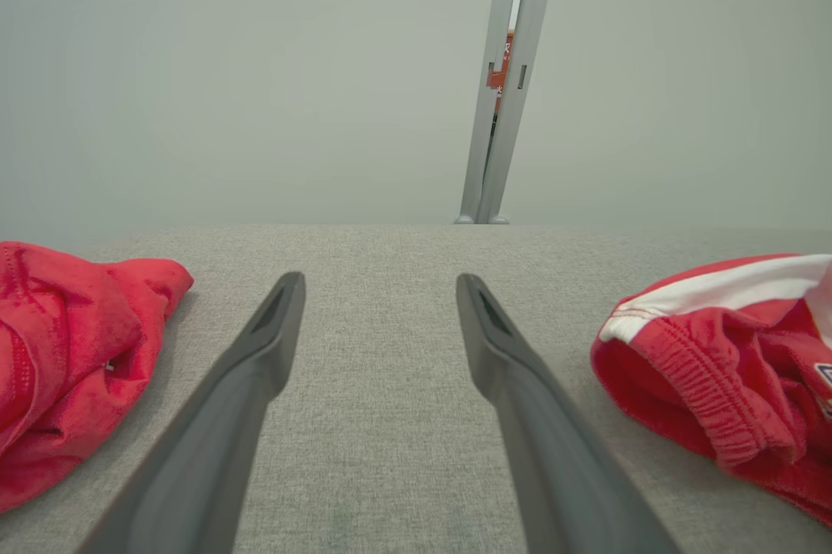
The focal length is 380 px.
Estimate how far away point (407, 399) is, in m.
0.207
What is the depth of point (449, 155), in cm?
64.8
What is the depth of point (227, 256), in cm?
33.7
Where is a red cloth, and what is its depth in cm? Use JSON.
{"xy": [4, 398], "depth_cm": 14.0}
